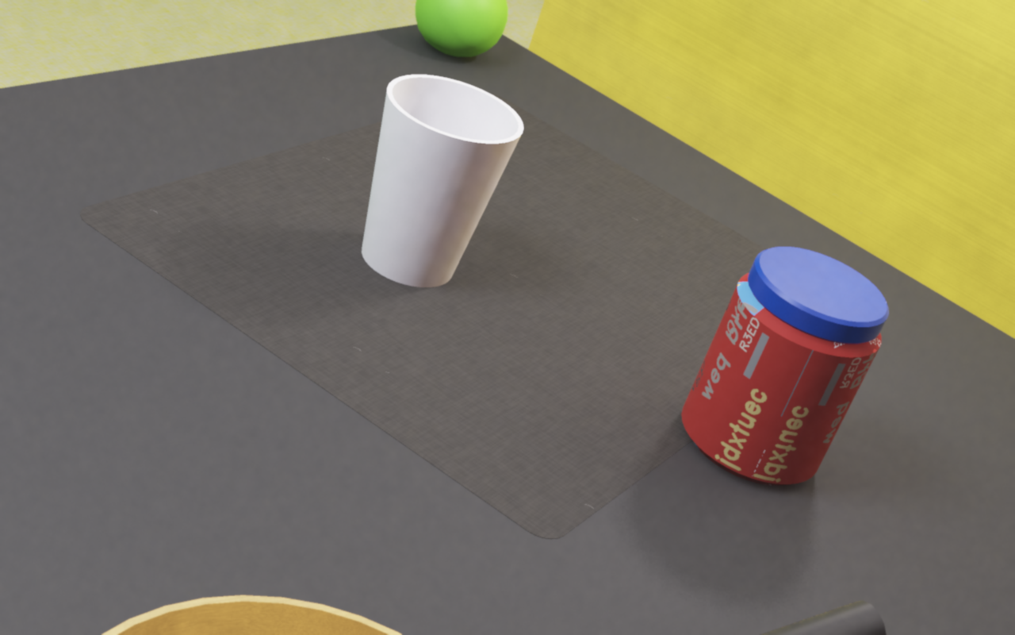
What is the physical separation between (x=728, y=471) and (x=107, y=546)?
0.372m

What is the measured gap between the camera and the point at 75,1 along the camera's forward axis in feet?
8.927

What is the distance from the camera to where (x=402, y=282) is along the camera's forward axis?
98.9 centimetres

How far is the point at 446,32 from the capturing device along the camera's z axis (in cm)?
130.1

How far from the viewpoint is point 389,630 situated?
580mm

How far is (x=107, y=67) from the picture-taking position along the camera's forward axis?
2.541 m

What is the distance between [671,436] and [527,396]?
8.9cm

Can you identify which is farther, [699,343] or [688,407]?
[699,343]

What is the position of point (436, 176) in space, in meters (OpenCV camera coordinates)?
(-0.042, -0.084, 0.941)

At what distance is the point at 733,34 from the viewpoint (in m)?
1.430

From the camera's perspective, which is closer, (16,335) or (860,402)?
(16,335)

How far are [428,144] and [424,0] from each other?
1.338 ft

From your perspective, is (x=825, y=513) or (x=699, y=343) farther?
(x=699, y=343)

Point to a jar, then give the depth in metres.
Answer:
(784, 366), 0.875 metres

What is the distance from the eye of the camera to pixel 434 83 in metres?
0.993

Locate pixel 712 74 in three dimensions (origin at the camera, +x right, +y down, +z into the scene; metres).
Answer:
(0.188, -0.223, 1.452)

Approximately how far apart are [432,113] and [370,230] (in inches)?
3.35

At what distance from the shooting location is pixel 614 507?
2.810 ft
